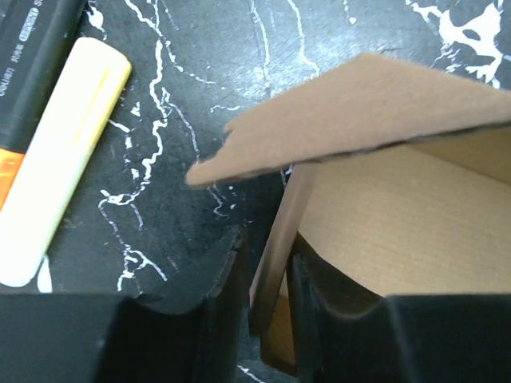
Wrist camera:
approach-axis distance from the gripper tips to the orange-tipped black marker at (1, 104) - 3.7 centimetres
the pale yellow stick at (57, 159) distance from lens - 14.8 centimetres
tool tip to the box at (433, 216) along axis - 1.6 centimetres
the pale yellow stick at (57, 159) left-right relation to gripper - Left
